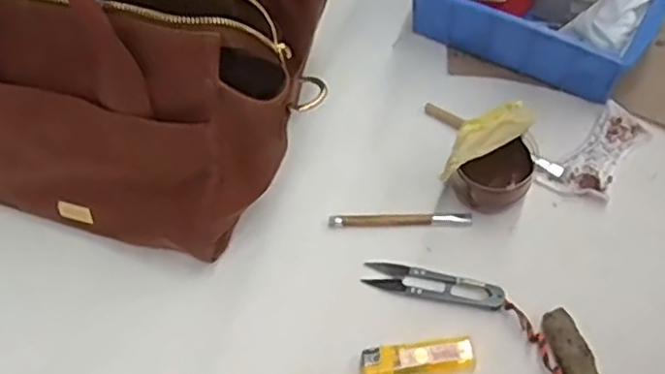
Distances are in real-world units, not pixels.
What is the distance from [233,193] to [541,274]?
232 mm

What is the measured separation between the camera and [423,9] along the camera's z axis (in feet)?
1.972

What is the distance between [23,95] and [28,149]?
52 mm

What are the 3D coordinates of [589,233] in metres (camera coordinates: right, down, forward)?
(0.196, 0.036, 0.516)

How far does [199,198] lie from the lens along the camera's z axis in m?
0.480

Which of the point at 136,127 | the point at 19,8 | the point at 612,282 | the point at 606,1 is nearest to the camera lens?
the point at 19,8

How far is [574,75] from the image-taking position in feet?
1.862

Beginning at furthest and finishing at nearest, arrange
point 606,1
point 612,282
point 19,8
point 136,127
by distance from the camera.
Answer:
point 606,1, point 612,282, point 136,127, point 19,8

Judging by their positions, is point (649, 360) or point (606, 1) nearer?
point (649, 360)

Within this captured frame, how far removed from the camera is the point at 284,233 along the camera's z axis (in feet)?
1.772

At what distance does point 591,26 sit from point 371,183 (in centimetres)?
22.6

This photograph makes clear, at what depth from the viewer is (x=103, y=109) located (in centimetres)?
44.1

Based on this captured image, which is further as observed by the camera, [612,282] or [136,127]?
[612,282]

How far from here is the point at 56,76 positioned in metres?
0.432

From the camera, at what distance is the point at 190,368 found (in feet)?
1.733

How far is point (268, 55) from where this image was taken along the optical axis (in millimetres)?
416

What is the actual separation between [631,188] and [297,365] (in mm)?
297

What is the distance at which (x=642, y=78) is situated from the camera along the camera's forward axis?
22.98 inches

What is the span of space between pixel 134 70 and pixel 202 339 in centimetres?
22.9

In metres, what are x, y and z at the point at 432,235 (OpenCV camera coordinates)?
(0.077, 0.038, 0.522)

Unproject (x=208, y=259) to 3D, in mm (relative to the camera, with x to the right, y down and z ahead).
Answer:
(-93, 54, 509)

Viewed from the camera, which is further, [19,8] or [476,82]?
[476,82]

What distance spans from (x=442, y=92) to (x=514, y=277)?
0.596 feet
